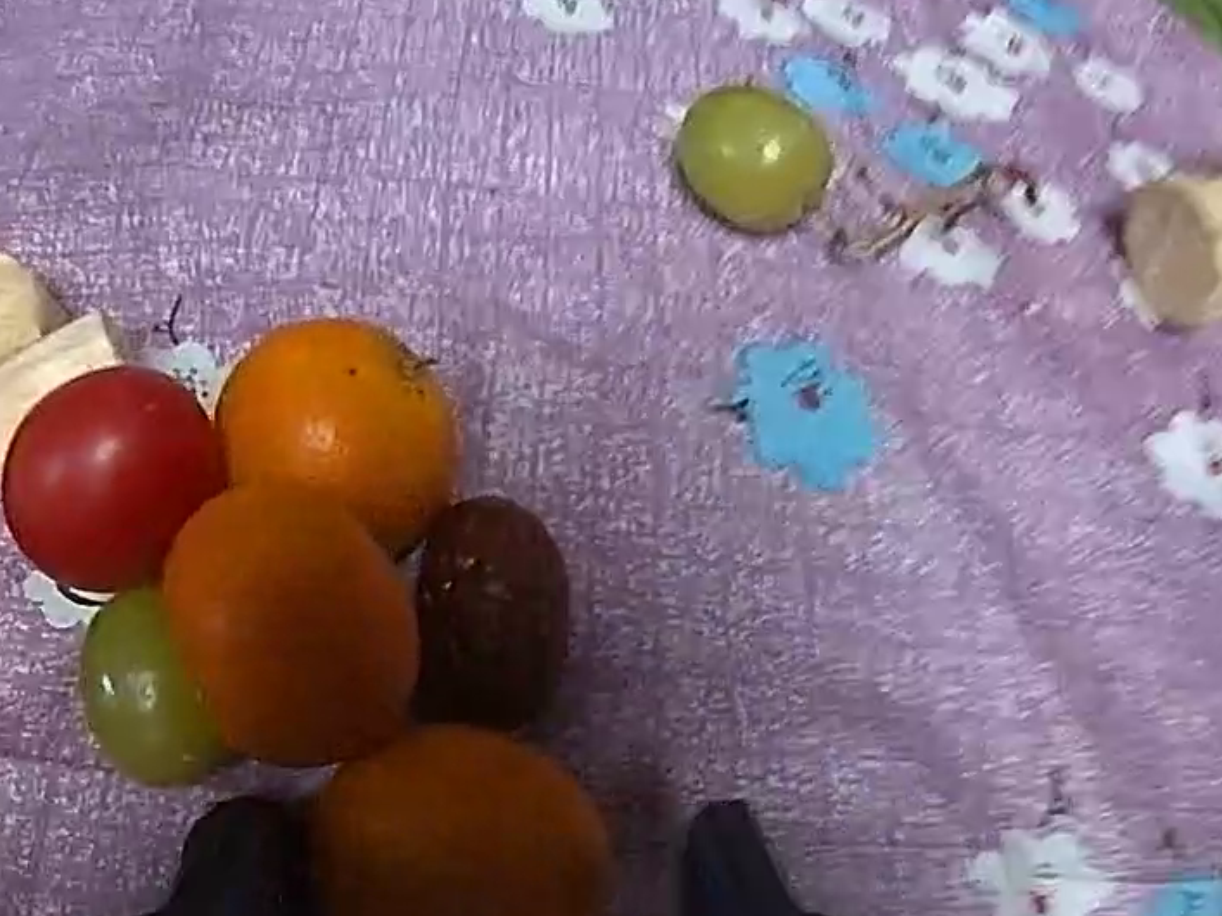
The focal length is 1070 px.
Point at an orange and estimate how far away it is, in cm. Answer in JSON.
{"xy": [341, 410], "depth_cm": 13.8}
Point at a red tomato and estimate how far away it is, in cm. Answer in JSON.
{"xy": [111, 464], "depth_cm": 12.7}
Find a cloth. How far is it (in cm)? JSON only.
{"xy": [1167, 681], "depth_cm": 15.2}
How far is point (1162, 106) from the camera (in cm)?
20.9
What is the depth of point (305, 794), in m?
0.14
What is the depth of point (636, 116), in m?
0.20
